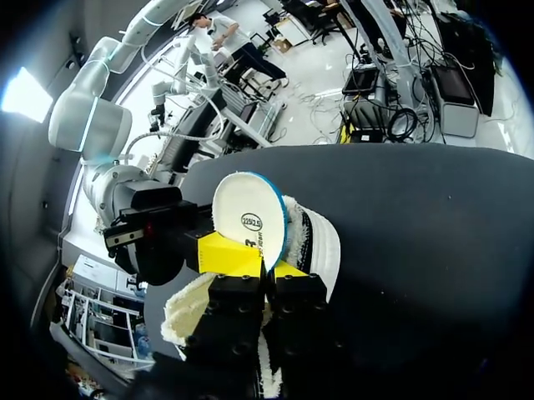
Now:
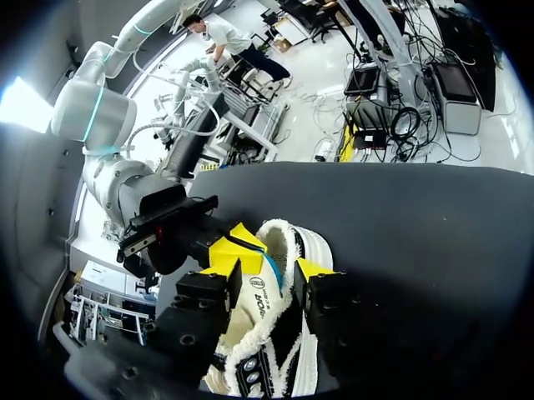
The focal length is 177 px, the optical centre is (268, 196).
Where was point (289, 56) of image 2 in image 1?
[288, 56]
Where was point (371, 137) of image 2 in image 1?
[368, 137]
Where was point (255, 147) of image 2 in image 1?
[251, 144]
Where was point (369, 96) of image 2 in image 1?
[367, 96]
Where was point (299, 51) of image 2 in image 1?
[299, 52]
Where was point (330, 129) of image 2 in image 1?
[327, 129]
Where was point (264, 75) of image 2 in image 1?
[263, 74]
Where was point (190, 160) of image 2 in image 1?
[185, 154]
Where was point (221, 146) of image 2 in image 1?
[217, 143]
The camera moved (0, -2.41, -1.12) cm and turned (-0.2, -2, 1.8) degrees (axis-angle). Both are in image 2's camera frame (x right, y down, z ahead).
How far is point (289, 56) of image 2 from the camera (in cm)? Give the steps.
In image 1: (288, 56)
Lens distortion: too large to triangulate
Depth ~ 271.7 cm
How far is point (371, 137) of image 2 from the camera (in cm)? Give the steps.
In image 1: (368, 137)
Lens distortion: too large to triangulate
Depth ~ 84.3 cm
